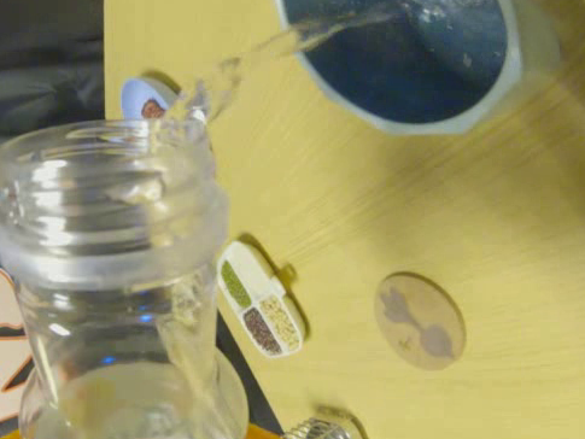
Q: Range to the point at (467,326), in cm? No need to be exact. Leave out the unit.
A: 25
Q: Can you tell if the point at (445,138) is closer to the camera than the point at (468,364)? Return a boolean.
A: true
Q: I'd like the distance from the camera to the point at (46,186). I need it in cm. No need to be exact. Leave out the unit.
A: 6
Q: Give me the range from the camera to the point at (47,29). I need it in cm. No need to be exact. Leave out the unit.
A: 83
